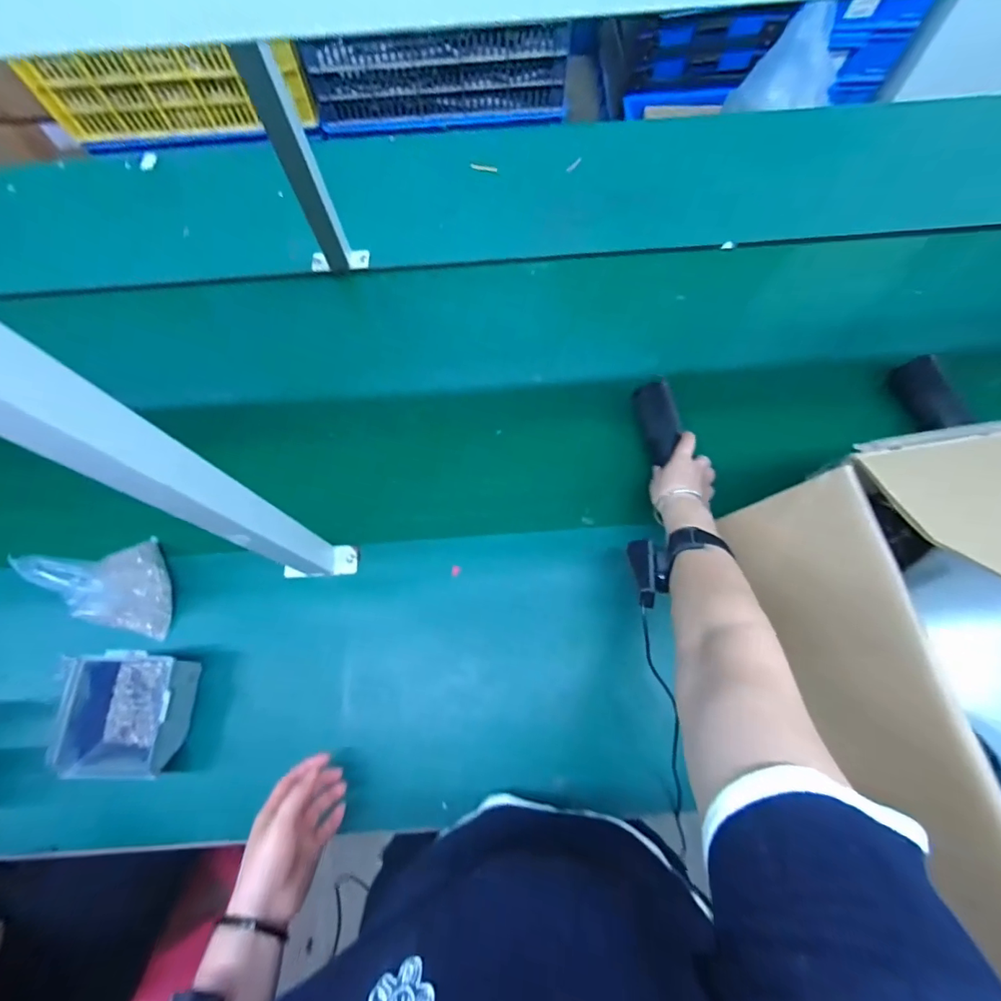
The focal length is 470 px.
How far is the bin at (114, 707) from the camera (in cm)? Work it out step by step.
Endpoints: (58, 712), (193, 712)
True size ≈ 16.0 cm
Size in the image = 193 - 58 = 135 px
Depth = focal length × true size / size in the image = 470 × 16.0 / 135 = 55.7 cm
